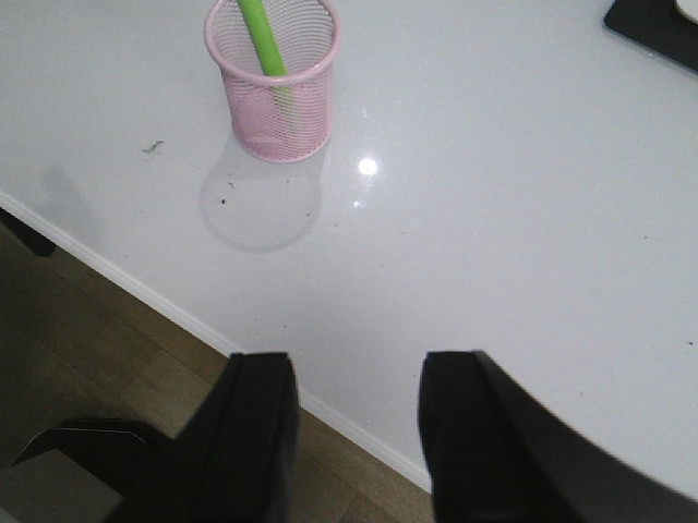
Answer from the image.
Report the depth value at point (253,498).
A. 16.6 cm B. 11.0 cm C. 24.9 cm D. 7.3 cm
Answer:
D
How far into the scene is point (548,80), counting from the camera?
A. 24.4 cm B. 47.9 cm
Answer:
B
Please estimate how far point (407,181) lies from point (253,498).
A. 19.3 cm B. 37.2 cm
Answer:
B
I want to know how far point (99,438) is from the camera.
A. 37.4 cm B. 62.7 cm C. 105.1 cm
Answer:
C
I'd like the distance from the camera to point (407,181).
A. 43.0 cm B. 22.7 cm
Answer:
A
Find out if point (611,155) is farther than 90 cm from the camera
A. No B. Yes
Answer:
A
